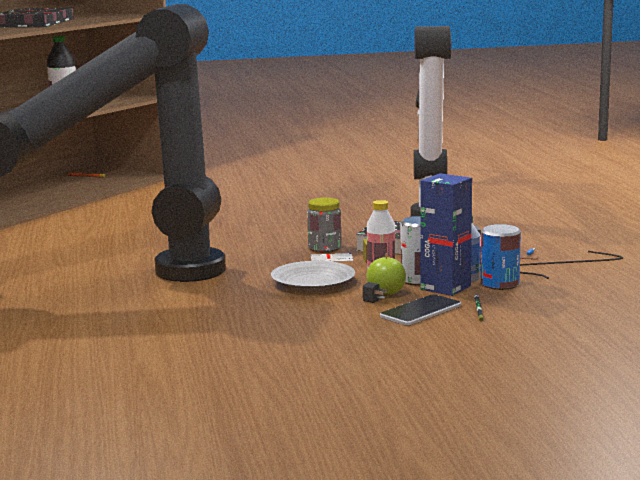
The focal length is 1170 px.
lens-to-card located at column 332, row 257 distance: 8.0 feet
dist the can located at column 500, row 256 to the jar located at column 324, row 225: 1.4 feet
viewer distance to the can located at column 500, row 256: 7.2 feet
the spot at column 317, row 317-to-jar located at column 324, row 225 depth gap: 1.2 feet
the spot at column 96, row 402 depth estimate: 5.7 feet
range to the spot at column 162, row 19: 7.2 feet
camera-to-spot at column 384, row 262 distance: 7.1 feet
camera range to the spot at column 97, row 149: 11.0 feet
